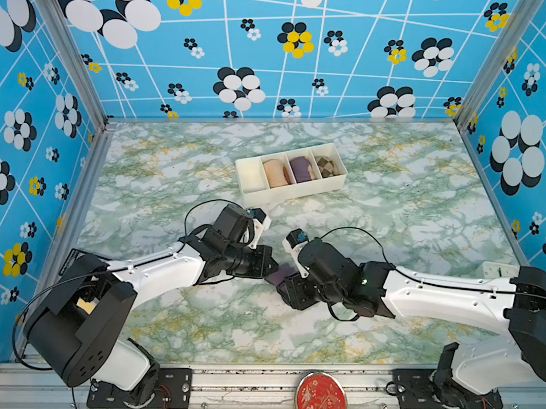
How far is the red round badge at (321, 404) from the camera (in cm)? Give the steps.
Opposite edges: (295, 404), (347, 404)
Actual span ≈ 9.7 cm
Span in the image = 347 - 295 = 52 px
Focal length ≈ 380 px
Distance from the camera = focal length * actual span / span in the image = 380 * 9.7 / 52 = 70.9 cm
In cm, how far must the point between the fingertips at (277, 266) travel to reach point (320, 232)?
17.0
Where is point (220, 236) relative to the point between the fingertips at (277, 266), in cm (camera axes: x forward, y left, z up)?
-15.7, 11.5, 10.3
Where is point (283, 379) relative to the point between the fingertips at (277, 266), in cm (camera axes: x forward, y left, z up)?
-7.4, -0.9, -21.5
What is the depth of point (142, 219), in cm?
100.1
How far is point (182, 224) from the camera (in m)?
0.988
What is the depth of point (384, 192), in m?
1.052
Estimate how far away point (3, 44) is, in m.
0.807
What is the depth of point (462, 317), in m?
0.506
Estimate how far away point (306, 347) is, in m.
0.804
